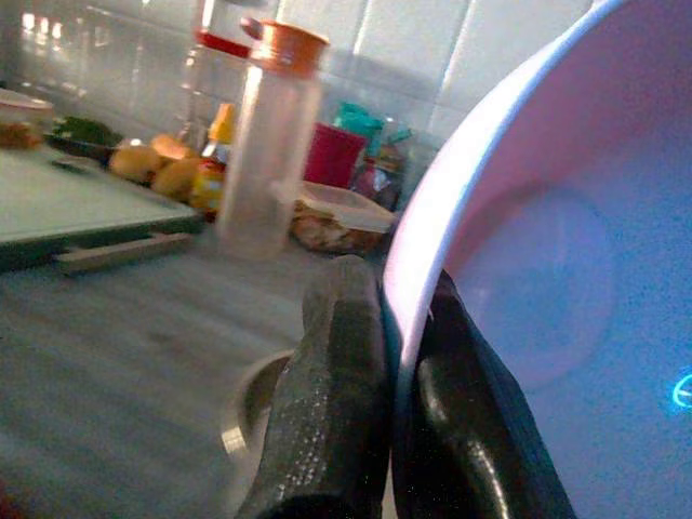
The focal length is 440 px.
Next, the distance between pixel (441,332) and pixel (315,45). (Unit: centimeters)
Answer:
44.6 cm.
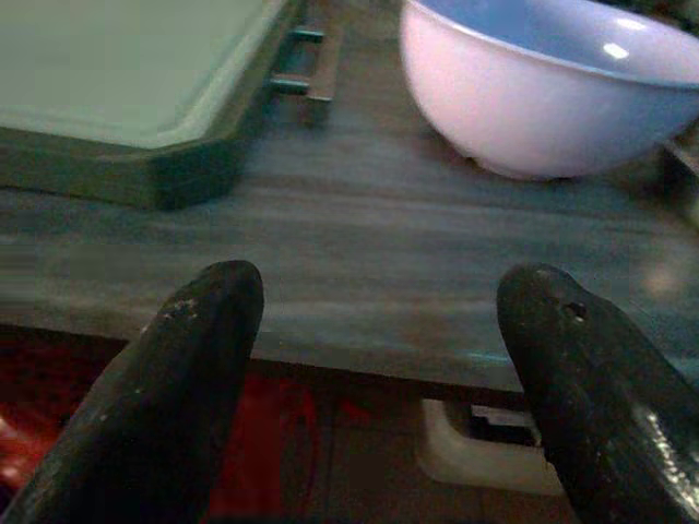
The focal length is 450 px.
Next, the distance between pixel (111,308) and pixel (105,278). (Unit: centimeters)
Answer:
1.3 cm.
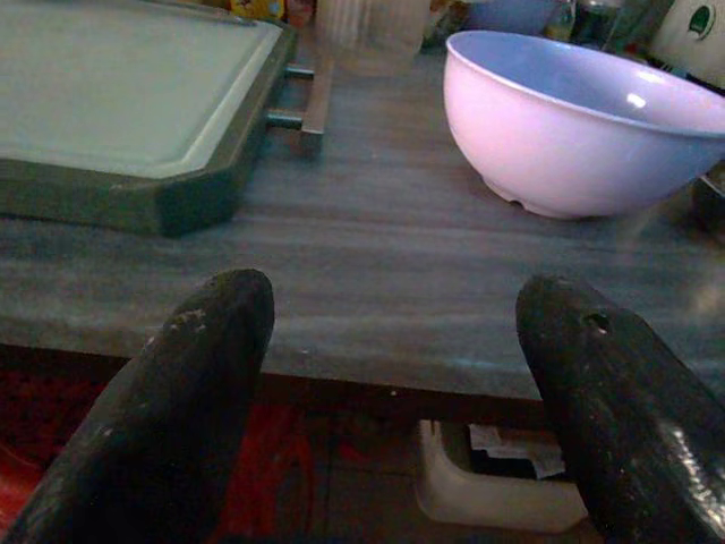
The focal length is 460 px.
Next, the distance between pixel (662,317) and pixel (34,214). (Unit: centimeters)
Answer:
25.7 cm.
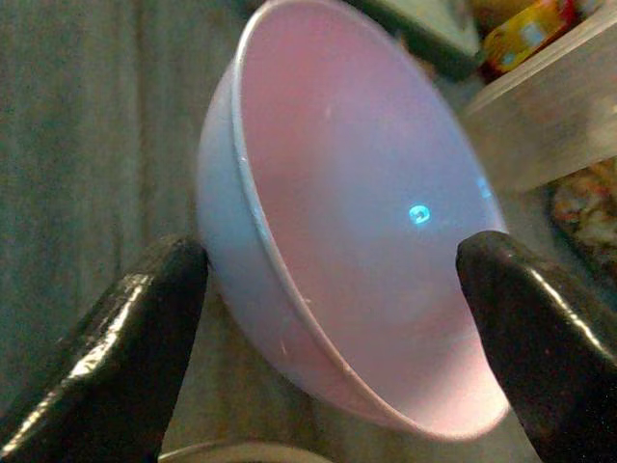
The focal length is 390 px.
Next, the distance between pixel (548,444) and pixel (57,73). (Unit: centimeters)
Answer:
15.5 cm.
